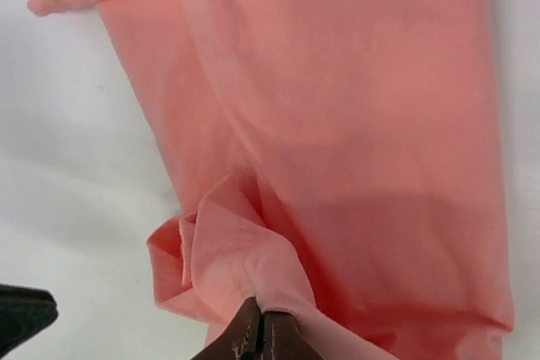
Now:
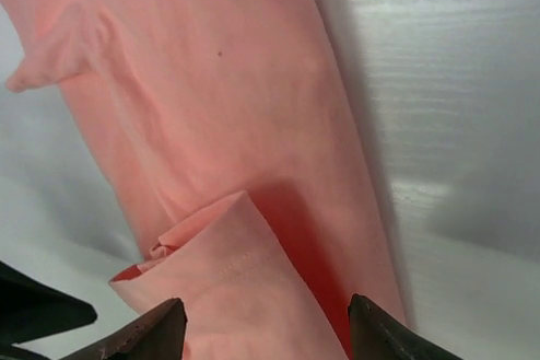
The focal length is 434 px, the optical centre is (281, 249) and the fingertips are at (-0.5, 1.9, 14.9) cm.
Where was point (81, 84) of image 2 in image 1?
[131, 3]
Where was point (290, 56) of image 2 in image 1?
out of view
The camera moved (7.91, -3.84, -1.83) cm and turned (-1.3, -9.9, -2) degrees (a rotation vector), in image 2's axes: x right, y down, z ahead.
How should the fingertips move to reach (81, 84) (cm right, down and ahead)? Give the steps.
In image 1: (131, 3)
Lens distortion: small
Corrected for the turn = (131, 3) rotated by (1.3, 9.9, 2) degrees = (218, -3)
Shift in x = 218 - 81 = 137 px
Pixels from centre = 218 - 281 = -63 px
Depth = (focal length * move right - pixels from centre * move ahead) / shift = (434 * 7.91 - (-63) * (-1.83)) / 137 = (3432.94 - 115.29) / 137 = 3317.65 / 137 = 24.2 cm
Right of the camera ≈ -11.3 cm
Down from the camera ≈ -9.3 cm
From the fingertips = (right, down, depth) - fingertips = (-11.3, -9.3, 24.2) - (-0.5, 1.9, 14.9) = (-10.8, -11.2, 9.3) cm
Between the fingers? no
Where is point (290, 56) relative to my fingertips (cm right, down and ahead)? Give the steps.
In image 1: out of view, so can't triangulate
Depth ≈ 15.3 cm
Right of the camera = (x - centre x) * depth / focal length = (290 - 281) * 15.3 / 434 = 0.3 cm
Down from the camera = (y - centre y) * depth / focal length = (56 - 249) * 15.3 / 434 = -6.8 cm
From the fingertips = (right, down, depth) - fingertips = (0.3, -6.8, 15.3) - (-0.5, 1.9, 14.9) = (0.8, -8.7, 0.4) cm
Between the fingers? no
